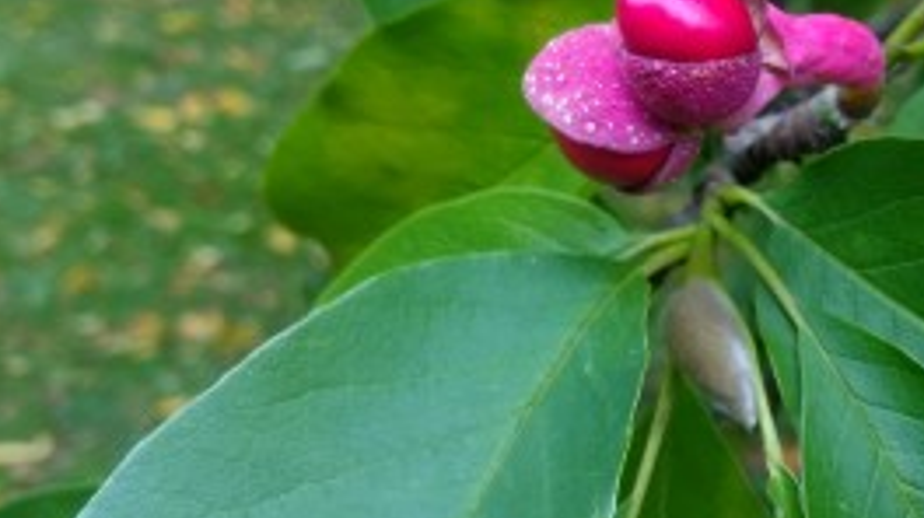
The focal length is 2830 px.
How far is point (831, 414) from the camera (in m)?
0.273
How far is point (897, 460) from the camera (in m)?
0.270
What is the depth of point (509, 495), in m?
0.269
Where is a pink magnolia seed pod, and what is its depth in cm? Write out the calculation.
Pixel: (603, 113)
Endpoints: (544, 47), (663, 183)
Apparent span = √((663 − 544)² + (183 − 47)²) = 181 px
True span ≈ 1.8 cm
Distance = focal length × true span / apparent span = 2830 × 1.8 / 181 = 28.1 cm
